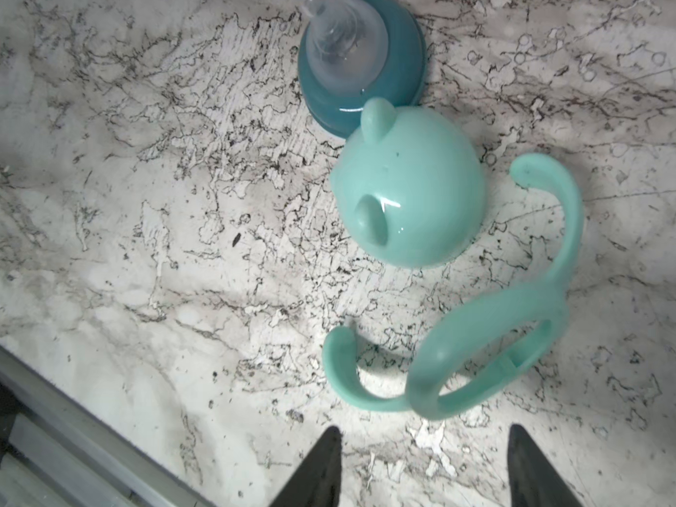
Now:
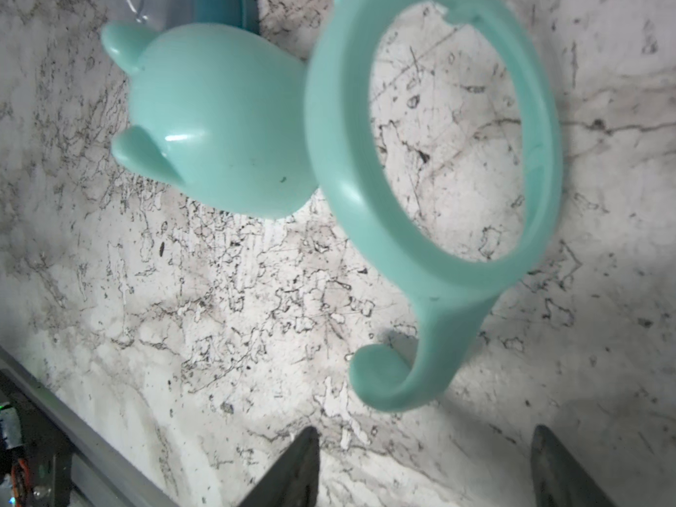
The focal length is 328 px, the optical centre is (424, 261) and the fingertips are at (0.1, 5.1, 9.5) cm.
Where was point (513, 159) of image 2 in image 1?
[634, 308]
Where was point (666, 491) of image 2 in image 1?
out of view
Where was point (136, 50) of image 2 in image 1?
[384, 129]
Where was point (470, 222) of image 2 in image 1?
[589, 337]
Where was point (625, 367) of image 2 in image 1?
[671, 464]
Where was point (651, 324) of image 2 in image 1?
out of view
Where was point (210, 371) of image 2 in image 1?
[280, 377]
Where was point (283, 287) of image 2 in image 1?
[394, 328]
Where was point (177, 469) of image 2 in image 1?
[206, 459]
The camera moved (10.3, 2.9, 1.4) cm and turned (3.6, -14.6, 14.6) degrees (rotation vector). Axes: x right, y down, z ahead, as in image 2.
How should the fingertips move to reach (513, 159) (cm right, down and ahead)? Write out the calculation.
In image 1: (634, 308)
Lens distortion: small
Without the rotation = (634, 308) rotated by (-3.6, 14.6, -14.6) degrees = (790, 262)
Disparity in x = 790 - 513 = 277 px
Pixels from centre = 790 - 424 = 366 px
Depth = (focal length × move right - pixels from centre × move ahead) / disparity = (328 × 10.3 - 366 × 1.4) / 277 = (3378.4 - 512.4) / 277 = 2866 / 277 = 10.3 cm
Right of the camera ≈ 2.8 cm
Down from the camera ≈ -3.0 cm
Offset = (right, down, depth) - fingertips = (2.8, -3.0, 10.3) - (0.1, 5.1, 9.5) = (2.7, -8.1, 0.8) cm
Between the fingers? no
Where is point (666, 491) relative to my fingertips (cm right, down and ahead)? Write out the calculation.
In image 1: out of view, so can't triangulate
Depth by eye ≈ 8.8 cm
Right of the camera ≈ 6.5 cm
Down from the camera ≈ 5.7 cm
Offset = (right, down, depth) - fingertips = (6.5, 5.7, 8.8) - (0.1, 5.1, 9.5) = (6.4, 0.6, -0.7) cm
Between the fingers? no
